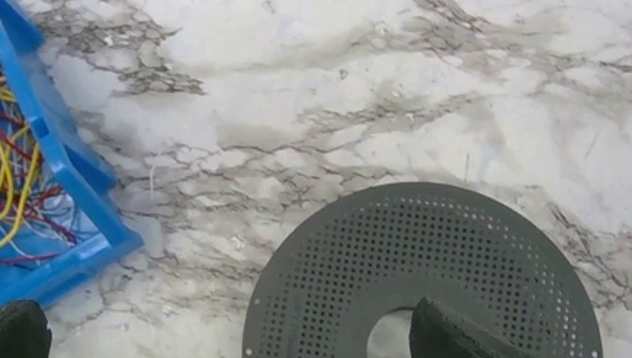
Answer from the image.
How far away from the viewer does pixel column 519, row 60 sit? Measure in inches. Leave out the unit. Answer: 18.5
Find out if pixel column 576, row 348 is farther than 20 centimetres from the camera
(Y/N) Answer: Y.
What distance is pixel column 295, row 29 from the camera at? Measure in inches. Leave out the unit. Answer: 19.1
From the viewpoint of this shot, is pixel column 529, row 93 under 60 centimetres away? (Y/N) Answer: Y.
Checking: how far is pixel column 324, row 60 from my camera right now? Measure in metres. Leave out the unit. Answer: 0.479
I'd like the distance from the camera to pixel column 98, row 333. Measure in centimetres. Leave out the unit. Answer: 43.3
